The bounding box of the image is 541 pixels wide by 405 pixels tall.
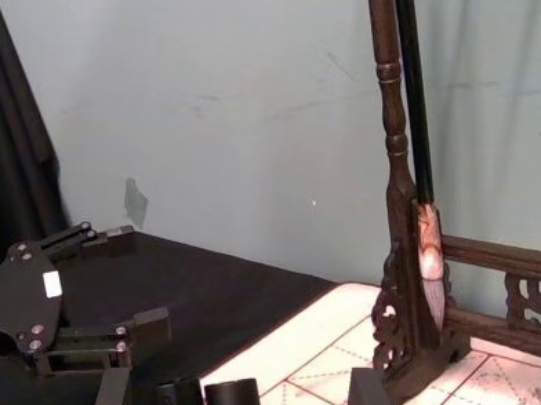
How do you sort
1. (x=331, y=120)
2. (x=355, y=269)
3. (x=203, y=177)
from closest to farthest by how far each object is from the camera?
(x=331, y=120), (x=355, y=269), (x=203, y=177)

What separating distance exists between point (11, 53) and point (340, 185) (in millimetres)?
645

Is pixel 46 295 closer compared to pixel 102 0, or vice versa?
pixel 46 295

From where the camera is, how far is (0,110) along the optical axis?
849mm

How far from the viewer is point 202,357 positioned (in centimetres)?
44.4

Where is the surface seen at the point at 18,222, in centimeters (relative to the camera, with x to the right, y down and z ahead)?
(-42.2, 3.4, 87.2)

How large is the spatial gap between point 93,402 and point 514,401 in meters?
0.29

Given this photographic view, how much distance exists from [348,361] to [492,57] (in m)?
0.23

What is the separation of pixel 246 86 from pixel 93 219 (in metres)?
0.47

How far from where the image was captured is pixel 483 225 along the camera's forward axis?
1.375 ft

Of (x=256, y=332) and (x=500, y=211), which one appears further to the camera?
(x=256, y=332)

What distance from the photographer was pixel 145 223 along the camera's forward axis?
77.8 cm

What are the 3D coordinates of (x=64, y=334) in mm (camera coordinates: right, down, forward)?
(-108, 69, 274)

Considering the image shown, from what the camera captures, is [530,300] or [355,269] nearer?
[530,300]

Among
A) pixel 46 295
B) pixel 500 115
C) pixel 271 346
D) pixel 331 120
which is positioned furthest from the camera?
pixel 331 120

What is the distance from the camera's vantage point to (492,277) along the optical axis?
38.5 centimetres

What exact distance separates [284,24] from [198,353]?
0.29 meters

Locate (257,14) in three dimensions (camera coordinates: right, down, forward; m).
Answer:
(-0.013, -0.173, 0.503)

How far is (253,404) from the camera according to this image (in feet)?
0.61

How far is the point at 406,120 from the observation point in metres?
0.34

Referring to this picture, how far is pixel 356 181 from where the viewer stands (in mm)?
488

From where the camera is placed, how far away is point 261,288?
1.782ft

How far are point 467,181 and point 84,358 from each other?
29.6 centimetres
